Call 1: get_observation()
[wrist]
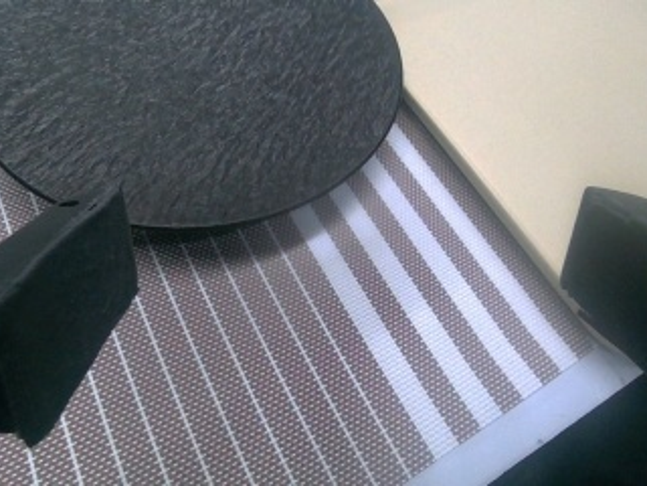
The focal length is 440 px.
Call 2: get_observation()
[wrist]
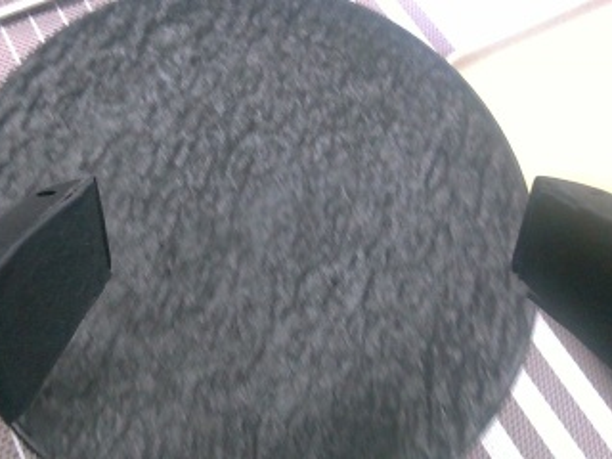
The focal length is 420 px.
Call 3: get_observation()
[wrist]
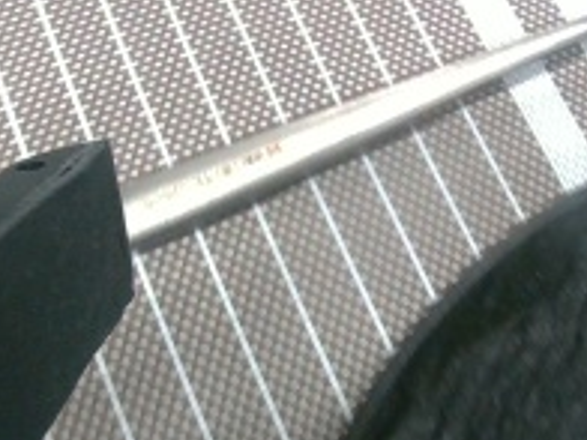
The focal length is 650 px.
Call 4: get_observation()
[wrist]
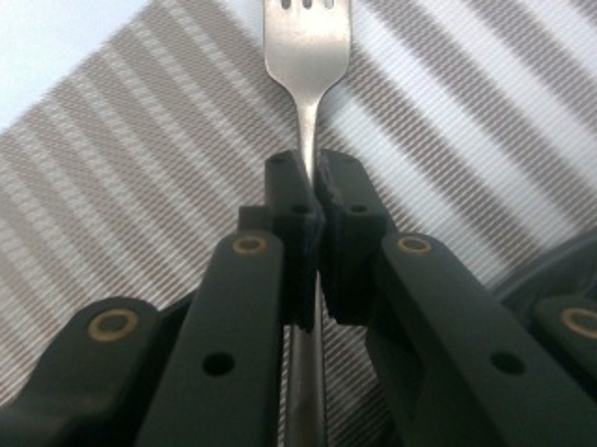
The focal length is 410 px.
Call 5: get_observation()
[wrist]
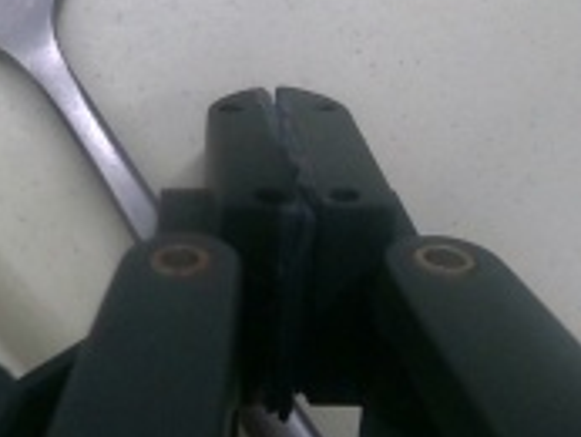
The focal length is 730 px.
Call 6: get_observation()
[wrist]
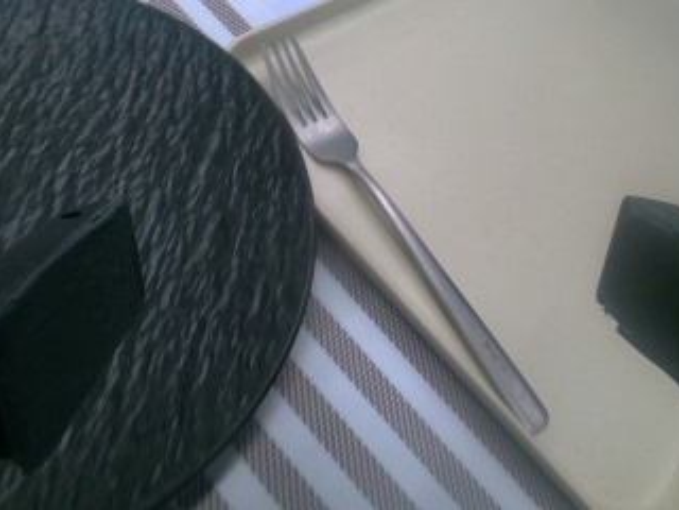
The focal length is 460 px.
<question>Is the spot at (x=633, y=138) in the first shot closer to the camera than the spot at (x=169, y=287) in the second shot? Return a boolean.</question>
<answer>False</answer>
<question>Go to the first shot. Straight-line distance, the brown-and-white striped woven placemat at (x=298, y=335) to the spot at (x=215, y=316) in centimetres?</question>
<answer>Roughly 3.5 cm.</answer>
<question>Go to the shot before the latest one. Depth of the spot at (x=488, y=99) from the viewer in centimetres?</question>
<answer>Roughly 11.9 cm.</answer>
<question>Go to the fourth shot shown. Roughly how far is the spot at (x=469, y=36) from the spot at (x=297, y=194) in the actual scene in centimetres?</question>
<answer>Roughly 7.8 cm.</answer>
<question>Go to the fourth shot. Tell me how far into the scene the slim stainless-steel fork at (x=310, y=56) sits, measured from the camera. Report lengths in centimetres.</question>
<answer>Roughly 10.9 cm.</answer>
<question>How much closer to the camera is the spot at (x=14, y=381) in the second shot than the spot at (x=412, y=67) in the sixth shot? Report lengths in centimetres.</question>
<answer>17.8 cm.</answer>
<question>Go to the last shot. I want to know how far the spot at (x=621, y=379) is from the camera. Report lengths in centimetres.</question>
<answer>Roughly 19.4 cm.</answer>
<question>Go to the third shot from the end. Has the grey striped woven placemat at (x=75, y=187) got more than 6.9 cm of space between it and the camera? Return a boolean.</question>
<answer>True</answer>
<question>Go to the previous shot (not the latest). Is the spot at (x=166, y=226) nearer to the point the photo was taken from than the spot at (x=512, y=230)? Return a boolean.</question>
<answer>True</answer>
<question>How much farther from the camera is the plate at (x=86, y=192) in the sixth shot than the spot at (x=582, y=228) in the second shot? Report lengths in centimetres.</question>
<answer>8.9 cm.</answer>
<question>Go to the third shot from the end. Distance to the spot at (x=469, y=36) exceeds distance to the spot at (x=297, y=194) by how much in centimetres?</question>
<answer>Roughly 3.2 cm.</answer>
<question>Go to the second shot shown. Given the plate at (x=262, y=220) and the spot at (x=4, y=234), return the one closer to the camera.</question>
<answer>The spot at (x=4, y=234).</answer>
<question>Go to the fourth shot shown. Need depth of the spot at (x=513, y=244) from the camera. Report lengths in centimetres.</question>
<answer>Roughly 12.0 cm.</answer>
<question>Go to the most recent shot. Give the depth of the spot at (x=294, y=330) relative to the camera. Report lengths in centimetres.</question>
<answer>Roughly 15.0 cm.</answer>
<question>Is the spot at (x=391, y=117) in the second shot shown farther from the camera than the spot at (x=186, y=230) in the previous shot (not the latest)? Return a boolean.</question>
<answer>True</answer>
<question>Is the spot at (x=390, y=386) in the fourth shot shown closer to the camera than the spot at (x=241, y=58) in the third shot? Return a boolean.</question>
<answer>True</answer>
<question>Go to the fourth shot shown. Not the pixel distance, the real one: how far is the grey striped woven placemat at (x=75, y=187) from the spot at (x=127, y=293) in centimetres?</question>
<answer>Roughly 3.7 cm.</answer>
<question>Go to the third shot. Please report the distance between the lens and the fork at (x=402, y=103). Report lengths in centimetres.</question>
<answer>Roughly 14.2 cm.</answer>
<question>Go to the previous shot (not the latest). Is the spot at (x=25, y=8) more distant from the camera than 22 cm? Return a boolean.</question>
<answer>False</answer>
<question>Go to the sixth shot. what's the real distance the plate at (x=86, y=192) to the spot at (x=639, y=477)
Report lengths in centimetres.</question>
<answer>Roughly 23.7 cm.</answer>
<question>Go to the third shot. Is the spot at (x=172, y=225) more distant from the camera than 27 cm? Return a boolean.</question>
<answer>False</answer>
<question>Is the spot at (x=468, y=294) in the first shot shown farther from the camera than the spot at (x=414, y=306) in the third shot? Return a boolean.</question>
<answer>True</answer>
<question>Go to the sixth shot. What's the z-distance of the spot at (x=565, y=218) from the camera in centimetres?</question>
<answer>Roughly 22.2 cm.</answer>
